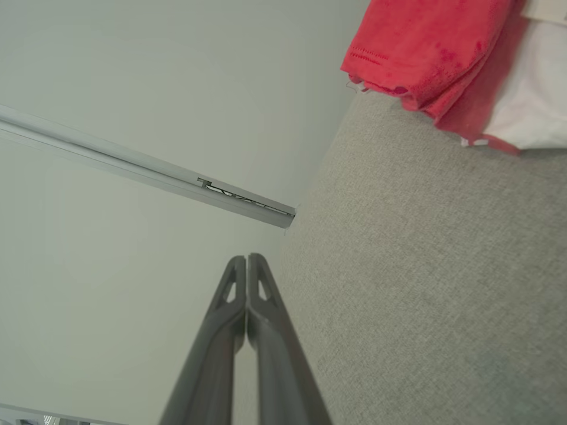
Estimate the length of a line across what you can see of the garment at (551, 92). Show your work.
Real size ≈ 5.3 cm
Edge pixels: (551, 23), (551, 147)
Size in the image = 147 - 23 = 124 px
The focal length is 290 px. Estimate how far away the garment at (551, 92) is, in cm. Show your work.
Depth = focal length * real size / size in the image = 290 * 5.3 / 124 = 12.4 cm
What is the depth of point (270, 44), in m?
0.584
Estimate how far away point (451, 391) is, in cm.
13.9
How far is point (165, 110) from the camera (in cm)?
62.9
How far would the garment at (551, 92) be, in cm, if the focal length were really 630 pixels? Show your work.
Depth = focal length * real size / size in the image = 630 * 5.3 / 124 = 26.9 cm
